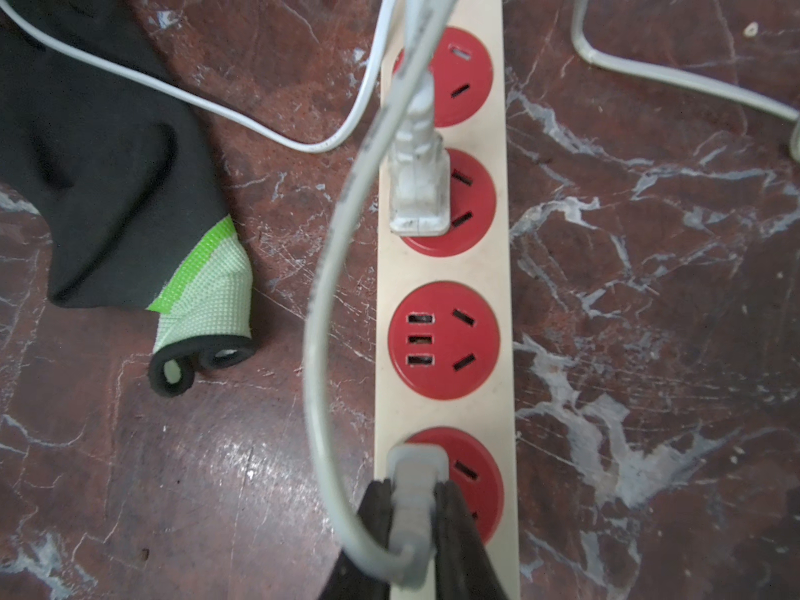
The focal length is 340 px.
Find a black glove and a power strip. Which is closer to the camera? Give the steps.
Black glove: at (96, 181), depth ≈ 14.8 cm
Power strip: at (505, 260), depth ≈ 11.4 cm
Comparison: 11.4 < 14.8
Closer to the camera: power strip
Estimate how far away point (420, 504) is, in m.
0.081
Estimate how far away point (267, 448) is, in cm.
14.4
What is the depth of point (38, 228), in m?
0.170
